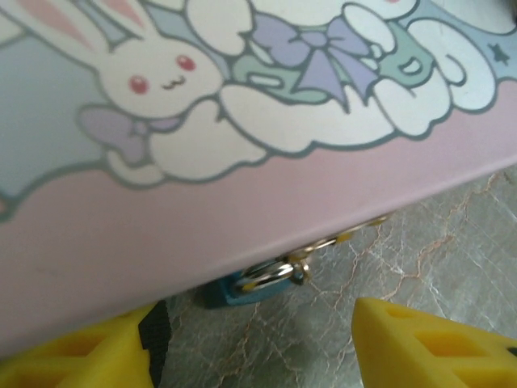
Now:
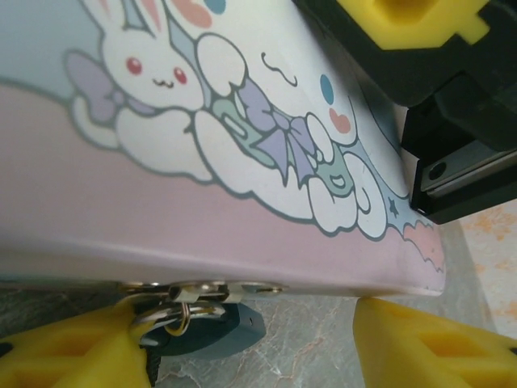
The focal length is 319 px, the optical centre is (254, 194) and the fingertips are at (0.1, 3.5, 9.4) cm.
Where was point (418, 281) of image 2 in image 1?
out of view
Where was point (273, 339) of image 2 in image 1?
[388, 240]
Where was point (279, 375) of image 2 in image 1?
[402, 274]
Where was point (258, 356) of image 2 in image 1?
[373, 257]
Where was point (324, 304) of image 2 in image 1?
[446, 200]
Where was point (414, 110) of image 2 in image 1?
out of view
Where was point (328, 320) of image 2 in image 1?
[455, 216]
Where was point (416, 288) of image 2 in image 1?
out of view
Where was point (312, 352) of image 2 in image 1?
[440, 250]
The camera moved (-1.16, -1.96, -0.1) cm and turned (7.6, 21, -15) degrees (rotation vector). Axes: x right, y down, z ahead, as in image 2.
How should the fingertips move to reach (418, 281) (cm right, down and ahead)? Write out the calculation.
In image 1: out of view, so can't triangulate
Depth by eye ≈ 8.4 cm
Right of the camera = (x - centre x) × depth / focal length = (418 - 254) × 8.4 / 319 = 4.3 cm
Down from the camera = (y - centre y) × depth / focal length = (281 - 194) × 8.4 / 319 = 2.3 cm
Offset = (right, down, depth) - fingertips = (4.3, 2.3, 8.4) - (0.1, 3.5, 9.4) = (4.2, -1.2, -1.0) cm
Between the fingers? maybe
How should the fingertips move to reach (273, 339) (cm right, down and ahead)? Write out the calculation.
In image 1: (388, 240)
Lens distortion: small
With the camera's turn undone = (388, 240) rotated by (-7.6, -21, 15) degrees = (246, 297)
Parallax in y = 297 - 339 = -42 px
Pixels from centre = 297 - 194 = 103 px
Depth = (focal length × move down - pixels from centre × move ahead) / parallax = (319 × (-1.96) - 103 × (-0.1)) / (-42) = (-625.24 - (-10.3)) / (-42) = -614.94 / (-42) = 14.6 cm
Right of the camera = (x - centre x) × depth / focal length = (273 - 254) × 14.6 / 319 = 0.9 cm
Down from the camera = (y - centre y) × depth / focal length = (339 - 194) × 14.6 / 319 = 6.6 cm
Offset = (right, down, depth) - fingertips = (0.9, 6.6, 14.6) - (0.1, 3.5, 9.4) = (0.8, 3.1, 5.2) cm
Between the fingers? no
